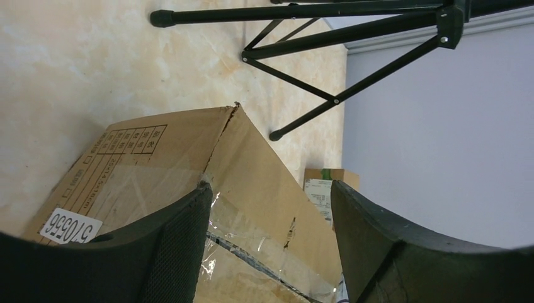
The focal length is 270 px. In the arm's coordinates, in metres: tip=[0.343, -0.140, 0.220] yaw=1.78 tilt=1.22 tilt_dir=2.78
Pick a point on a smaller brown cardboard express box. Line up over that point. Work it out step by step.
Smaller brown cardboard express box: at (162, 151)
Where the gripper would land: (234, 184)
Offset right in the picture ≈ -0.016 m
Offset up in the picture ≈ 0.020 m
Picture right, in the arm's axes = (cos(yaw), sin(yaw)) = (cos(1.78), sin(1.78)) = (-0.208, 0.978)
Picture up, in the arm's axes = (-sin(yaw), cos(yaw)) = (-0.978, -0.208)
Move = offset right × picture right + offset up × picture up = -0.016 × (-0.208, 0.978) + 0.020 × (-0.978, -0.208) = (-0.016, -0.020) m
Goal = tip + move = (0.343, -0.140) + (-0.016, -0.020) = (0.327, -0.160) m
Distance to move = √((-0.016)² + (-0.020)²) = 0.026 m
Lined up already (within 0.02 m)? 0.026 ≥ 0.02, so no
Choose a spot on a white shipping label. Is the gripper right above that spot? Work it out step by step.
White shipping label: at (69, 227)
Where the gripper would land: (234, 184)
Offset right in the picture ≈ -0.046 m
Offset up in the picture ≈ -0.033 m
Picture right, in the arm's axes = (cos(yaw), sin(yaw)) = (cos(1.78), sin(1.78)) = (-0.208, 0.978)
Picture up, in the arm's axes = (-sin(yaw), cos(yaw)) = (-0.978, -0.208)
Move = offset right × picture right + offset up × picture up = -0.046 × (-0.208, 0.978) + (-0.033) × (-0.978, -0.208) = (0.042, -0.038) m
Goal = tip + move = (0.343, -0.140) + (0.042, -0.038) = (0.385, -0.178) m
Distance to move = √(0.042² + (-0.038)²) = 0.057 m
Lined up (within 0.02 m)? 0.057 ≥ 0.02, so no
